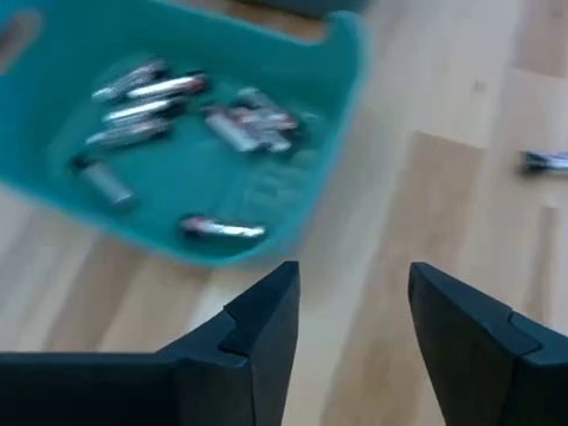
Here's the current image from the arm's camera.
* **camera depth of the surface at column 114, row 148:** 0.274 m.
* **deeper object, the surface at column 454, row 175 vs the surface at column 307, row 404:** The surface at column 454, row 175.
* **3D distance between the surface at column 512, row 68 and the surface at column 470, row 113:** 0.052 m.
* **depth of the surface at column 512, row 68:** 0.259 m.
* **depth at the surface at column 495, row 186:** 0.231 m.
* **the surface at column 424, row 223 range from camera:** 0.229 m.
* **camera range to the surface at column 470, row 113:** 0.251 m.
